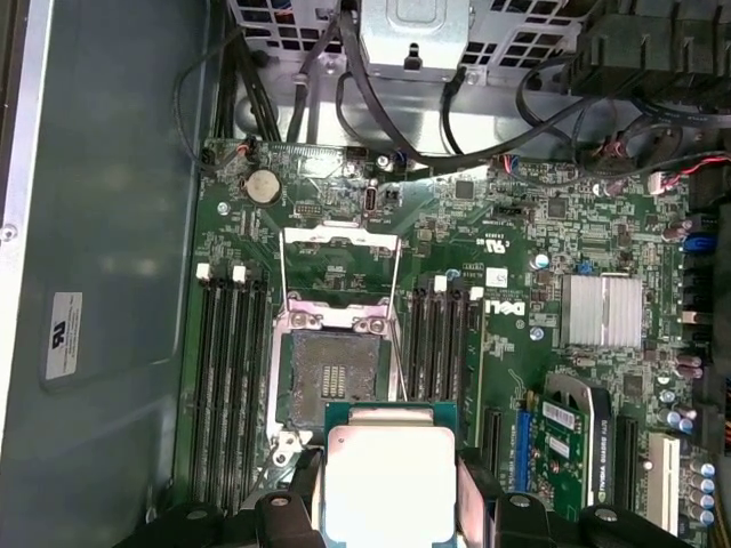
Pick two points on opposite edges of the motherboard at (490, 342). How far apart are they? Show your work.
True size ≈ 30.4 cm
Opposite edges: (187, 319), (699, 358)
Size in the image = √((699 - 187)² + (358 - 319)²) = 513 px
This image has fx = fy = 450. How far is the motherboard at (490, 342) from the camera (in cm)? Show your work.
Distance from the camera = focal length × true size / size in the image = 450 × 30.4 / 513 = 26.7 cm
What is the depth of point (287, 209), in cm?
27.6
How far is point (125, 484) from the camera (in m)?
0.217
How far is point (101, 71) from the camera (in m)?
0.160
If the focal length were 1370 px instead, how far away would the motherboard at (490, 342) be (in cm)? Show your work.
Distance from the camera = focal length × true size / size in the image = 1370 × 30.4 / 513 = 81.2 cm
